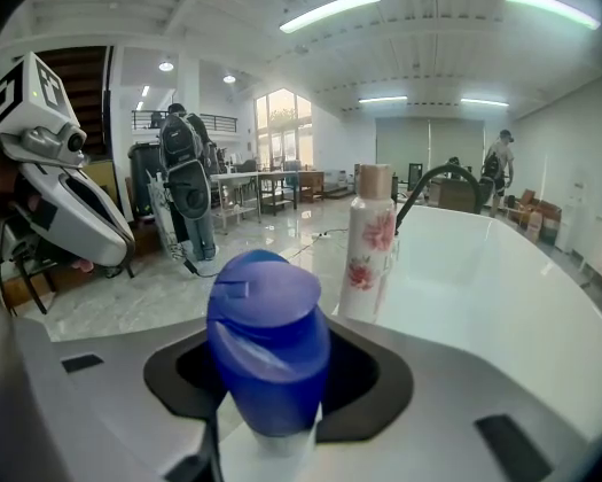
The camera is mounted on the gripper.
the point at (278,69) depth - 2.42 m
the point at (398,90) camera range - 3.09 m
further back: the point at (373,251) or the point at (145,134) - The point at (145,134)
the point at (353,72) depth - 2.63 m
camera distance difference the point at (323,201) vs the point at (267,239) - 2.23 m
